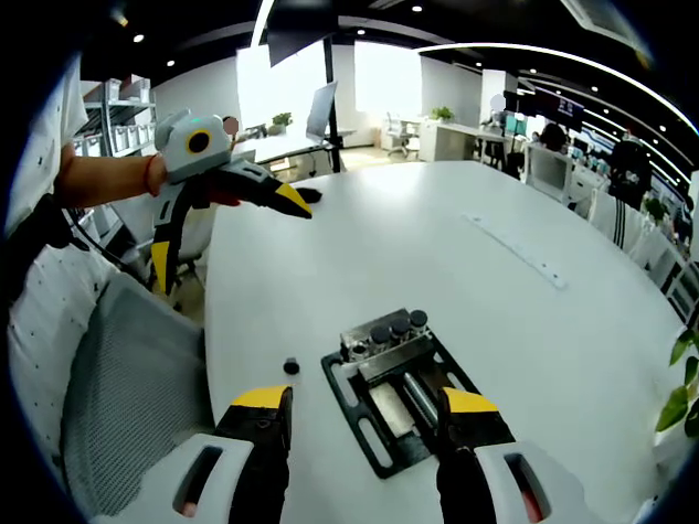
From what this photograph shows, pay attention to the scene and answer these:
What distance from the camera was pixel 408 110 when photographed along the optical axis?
429.5cm

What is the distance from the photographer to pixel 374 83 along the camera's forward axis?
3.767 m

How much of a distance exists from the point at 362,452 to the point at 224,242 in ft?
1.608

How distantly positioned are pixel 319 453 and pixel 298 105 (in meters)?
4.570

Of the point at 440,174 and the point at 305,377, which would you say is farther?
the point at 440,174

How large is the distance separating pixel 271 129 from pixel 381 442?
127.62 inches

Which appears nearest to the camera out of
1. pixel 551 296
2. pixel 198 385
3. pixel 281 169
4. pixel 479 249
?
pixel 198 385

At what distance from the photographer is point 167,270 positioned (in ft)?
0.523

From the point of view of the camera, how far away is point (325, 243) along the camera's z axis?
0.447m

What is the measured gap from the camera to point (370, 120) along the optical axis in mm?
4261

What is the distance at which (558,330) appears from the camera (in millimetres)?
244

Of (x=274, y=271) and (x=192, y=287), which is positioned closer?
(x=274, y=271)

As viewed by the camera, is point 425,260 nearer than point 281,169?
Yes

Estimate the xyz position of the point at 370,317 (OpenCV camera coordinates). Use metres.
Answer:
(0.028, 0.073, 0.303)

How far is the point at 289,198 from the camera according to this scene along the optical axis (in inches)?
8.98

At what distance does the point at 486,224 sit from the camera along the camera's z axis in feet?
1.609

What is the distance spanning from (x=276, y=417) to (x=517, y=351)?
303mm

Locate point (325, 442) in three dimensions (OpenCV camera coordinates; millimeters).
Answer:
(-26, 175, 177)

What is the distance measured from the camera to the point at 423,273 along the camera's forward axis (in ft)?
1.202

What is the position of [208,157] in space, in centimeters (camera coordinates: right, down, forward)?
(-15.0, -11.4, 19.9)

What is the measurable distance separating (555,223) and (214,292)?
2.991 feet

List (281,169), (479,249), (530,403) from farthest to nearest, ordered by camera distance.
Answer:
(281,169) → (479,249) → (530,403)

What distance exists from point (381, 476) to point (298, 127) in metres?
4.127
